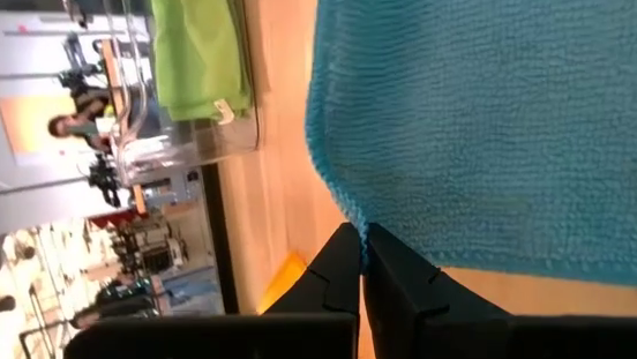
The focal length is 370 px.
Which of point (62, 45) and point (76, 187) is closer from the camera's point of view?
point (62, 45)

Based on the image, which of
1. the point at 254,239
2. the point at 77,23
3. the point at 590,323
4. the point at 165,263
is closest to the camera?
the point at 590,323

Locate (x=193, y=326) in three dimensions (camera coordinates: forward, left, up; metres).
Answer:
(0.035, 0.012, -0.014)

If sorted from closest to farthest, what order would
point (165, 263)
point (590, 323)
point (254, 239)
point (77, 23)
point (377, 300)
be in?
point (590, 323) → point (377, 300) → point (254, 239) → point (77, 23) → point (165, 263)

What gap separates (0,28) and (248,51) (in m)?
3.23

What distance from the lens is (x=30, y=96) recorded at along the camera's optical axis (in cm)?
274.2

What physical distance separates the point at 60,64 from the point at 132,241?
168.7 cm

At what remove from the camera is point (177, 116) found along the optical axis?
0.39 meters

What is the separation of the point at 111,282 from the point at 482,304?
4.13 m

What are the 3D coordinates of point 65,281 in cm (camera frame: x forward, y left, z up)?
(344.6, 233.9, -93.9)

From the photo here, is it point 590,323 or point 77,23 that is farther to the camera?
point 77,23

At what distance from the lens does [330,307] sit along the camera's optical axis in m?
0.06

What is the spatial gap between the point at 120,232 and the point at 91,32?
1798 mm

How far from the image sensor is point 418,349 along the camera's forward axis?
60 millimetres

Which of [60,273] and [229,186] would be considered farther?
[60,273]

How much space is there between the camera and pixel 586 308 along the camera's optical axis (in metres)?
0.11

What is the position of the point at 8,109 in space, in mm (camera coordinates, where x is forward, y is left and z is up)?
(2721, 2251, 511)

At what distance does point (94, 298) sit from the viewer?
325.5 centimetres

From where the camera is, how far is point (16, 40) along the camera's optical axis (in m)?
2.62

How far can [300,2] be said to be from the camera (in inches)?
8.40

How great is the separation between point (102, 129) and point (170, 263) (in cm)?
151.1

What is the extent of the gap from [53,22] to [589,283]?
3.42m

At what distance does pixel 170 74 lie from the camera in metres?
0.37
